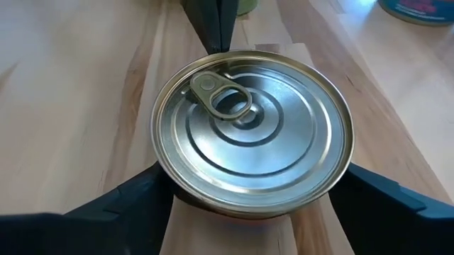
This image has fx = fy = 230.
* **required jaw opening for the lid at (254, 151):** 3.1 inches
